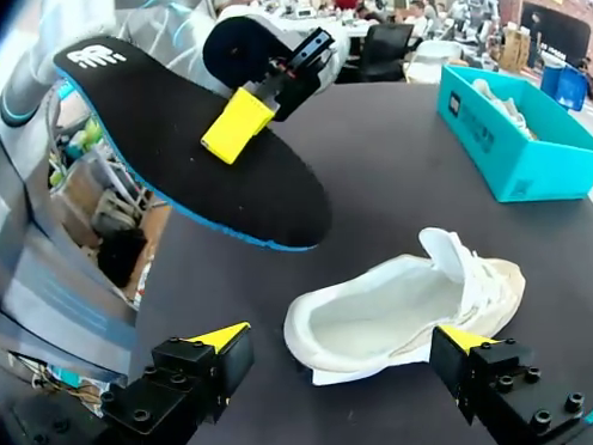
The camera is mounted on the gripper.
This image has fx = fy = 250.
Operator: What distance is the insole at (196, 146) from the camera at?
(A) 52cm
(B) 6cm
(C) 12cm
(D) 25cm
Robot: C
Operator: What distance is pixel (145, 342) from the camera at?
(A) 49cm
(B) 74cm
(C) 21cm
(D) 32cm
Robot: D
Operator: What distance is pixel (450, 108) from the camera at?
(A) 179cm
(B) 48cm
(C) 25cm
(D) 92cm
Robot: B
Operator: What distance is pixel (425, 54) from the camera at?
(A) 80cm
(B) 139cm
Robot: B
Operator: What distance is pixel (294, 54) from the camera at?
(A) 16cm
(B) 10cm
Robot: A
